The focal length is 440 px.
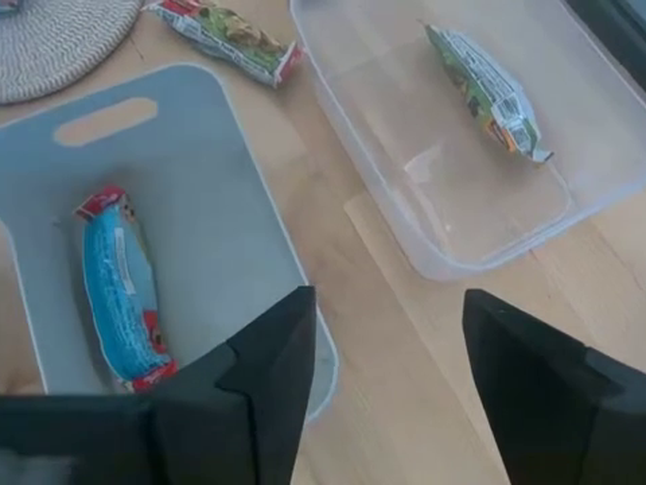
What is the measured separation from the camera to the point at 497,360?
0.084 metres

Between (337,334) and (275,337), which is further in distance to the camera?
(337,334)

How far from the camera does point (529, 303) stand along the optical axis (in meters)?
0.266

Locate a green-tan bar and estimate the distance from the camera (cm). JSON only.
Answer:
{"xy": [483, 78], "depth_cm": 28.5}

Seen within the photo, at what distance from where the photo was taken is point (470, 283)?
27.2 cm

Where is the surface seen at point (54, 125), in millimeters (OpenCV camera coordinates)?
(-147, -64, 248)

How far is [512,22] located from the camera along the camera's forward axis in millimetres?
333

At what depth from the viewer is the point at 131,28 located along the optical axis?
1.147ft

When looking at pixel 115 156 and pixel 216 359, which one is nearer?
pixel 216 359

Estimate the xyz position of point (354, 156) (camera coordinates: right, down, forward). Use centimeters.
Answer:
(2.2, -5.8, 29.9)

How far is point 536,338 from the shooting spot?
0.246 feet

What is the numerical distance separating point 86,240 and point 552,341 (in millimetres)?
273

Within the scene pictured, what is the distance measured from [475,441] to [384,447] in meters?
0.053

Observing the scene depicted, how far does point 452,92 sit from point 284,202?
0.487 ft

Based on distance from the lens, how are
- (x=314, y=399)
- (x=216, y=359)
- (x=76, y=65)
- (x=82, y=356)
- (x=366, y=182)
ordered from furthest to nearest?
1. (x=76, y=65)
2. (x=366, y=182)
3. (x=82, y=356)
4. (x=314, y=399)
5. (x=216, y=359)

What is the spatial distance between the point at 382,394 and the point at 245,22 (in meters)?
0.273

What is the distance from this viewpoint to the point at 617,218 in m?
0.278

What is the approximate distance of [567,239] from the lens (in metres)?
0.277
